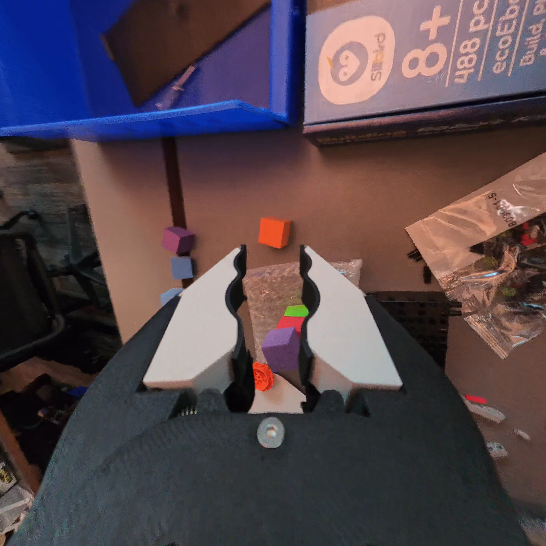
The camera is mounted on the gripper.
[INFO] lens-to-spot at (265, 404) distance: 13.2 inches.
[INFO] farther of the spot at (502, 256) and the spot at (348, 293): The spot at (502, 256).
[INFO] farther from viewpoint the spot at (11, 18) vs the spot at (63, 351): The spot at (63, 351).
